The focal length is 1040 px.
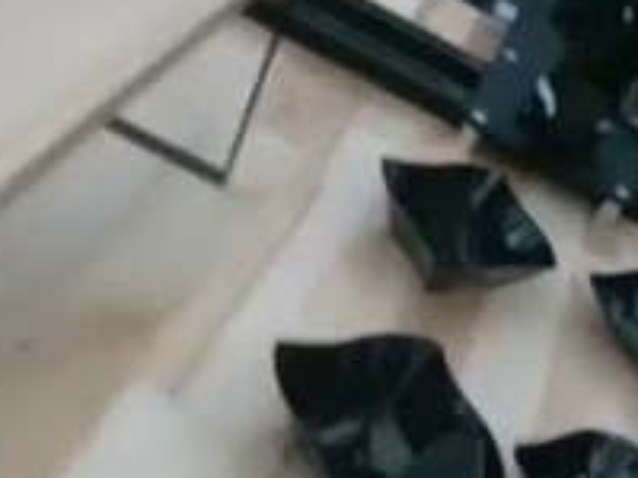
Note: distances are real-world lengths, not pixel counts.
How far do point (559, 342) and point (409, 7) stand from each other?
33.9 cm

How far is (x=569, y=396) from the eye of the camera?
0.54m

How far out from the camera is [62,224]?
0.52 m

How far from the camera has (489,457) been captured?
44.8 cm

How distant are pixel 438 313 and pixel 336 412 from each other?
0.403 ft

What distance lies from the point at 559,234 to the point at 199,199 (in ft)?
0.77

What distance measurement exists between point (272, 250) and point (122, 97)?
7.98 inches

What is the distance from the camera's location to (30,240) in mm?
502

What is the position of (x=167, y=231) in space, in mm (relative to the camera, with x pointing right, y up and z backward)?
(-73, 3, -537)

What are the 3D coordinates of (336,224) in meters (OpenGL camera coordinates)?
(0.012, 0.007, -0.584)

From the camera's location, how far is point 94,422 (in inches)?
17.13

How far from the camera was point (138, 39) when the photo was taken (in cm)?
37.8

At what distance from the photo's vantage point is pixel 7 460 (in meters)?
0.41

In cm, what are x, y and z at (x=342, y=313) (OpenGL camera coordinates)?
(1.4, -3.9, -53.1)

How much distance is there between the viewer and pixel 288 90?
2.210ft

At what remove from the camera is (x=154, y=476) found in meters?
0.42

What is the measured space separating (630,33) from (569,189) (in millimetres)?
117

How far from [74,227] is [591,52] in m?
0.34
